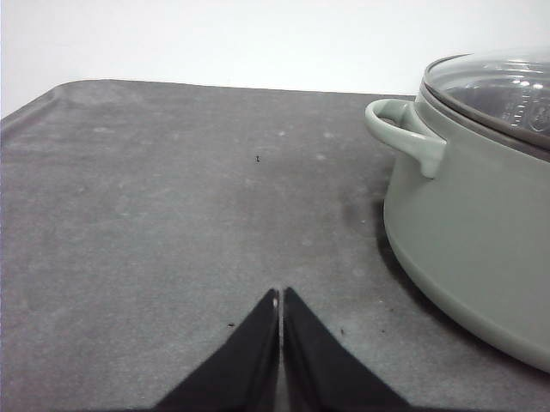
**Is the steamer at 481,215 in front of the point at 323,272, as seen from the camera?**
Yes

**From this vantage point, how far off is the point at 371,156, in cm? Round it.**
50 centimeters

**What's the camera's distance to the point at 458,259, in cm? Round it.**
23 centimeters

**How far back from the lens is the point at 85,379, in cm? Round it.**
22 centimeters

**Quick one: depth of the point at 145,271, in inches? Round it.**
12 inches

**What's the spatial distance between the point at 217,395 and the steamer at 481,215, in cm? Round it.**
18 centimeters

